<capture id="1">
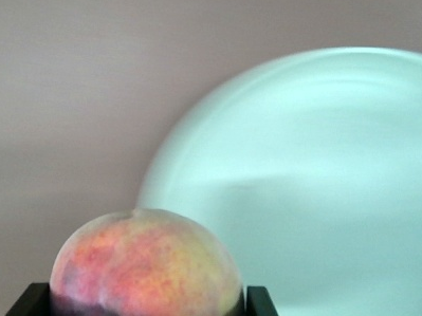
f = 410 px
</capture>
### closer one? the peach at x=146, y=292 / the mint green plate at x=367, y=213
peach

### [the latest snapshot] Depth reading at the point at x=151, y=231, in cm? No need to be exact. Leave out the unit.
14

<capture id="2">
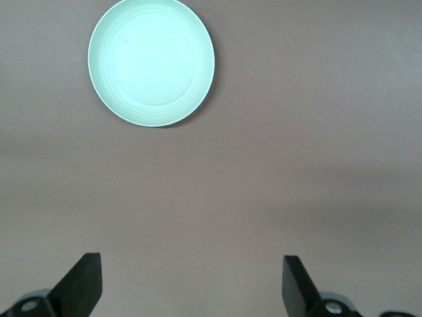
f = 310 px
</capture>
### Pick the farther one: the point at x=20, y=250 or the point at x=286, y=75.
point at x=20, y=250

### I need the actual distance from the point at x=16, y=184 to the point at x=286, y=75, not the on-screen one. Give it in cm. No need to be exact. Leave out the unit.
58

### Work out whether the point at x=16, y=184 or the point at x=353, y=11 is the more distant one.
point at x=16, y=184

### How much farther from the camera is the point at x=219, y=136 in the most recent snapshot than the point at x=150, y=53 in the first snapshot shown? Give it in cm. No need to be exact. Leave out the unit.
33

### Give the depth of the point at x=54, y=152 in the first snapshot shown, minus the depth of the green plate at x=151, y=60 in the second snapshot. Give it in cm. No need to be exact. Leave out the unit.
-29

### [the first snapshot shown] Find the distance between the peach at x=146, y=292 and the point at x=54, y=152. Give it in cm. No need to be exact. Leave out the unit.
18

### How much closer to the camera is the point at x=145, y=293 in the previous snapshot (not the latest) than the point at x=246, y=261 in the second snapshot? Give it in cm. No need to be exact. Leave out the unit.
51

